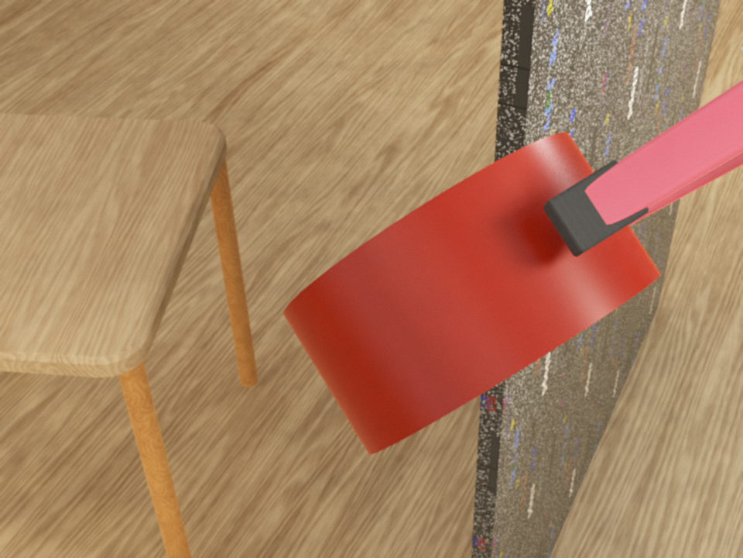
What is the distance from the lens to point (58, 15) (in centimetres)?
259.2

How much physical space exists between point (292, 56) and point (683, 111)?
4.086 feet

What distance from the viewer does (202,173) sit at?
4.162ft

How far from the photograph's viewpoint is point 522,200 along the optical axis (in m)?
0.267

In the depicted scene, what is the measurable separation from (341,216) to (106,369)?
95.2cm

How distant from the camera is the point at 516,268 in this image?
10.33 inches

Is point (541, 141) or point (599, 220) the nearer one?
point (599, 220)

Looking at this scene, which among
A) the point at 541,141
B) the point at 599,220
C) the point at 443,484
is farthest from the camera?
the point at 443,484

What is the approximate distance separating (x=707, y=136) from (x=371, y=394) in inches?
4.23

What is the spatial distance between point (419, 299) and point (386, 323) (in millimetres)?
11

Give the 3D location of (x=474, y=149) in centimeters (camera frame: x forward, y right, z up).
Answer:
(209.9, 20.6, 25.9)

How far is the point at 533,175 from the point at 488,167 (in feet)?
0.043

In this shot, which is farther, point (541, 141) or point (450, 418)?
point (450, 418)

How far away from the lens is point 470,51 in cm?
239.8

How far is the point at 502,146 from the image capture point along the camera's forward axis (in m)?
0.696

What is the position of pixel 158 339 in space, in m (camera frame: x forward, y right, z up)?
(1.715, -0.350, -0.098)

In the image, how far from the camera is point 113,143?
132.3cm

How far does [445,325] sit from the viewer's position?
26.3 centimetres

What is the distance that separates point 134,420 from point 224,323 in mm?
630

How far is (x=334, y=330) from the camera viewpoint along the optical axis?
0.280 m

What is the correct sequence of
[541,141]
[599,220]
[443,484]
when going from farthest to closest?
[443,484] > [541,141] > [599,220]

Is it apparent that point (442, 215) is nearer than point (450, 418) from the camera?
Yes

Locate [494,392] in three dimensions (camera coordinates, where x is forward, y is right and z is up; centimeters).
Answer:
(84.9, 10.0, -9.2)
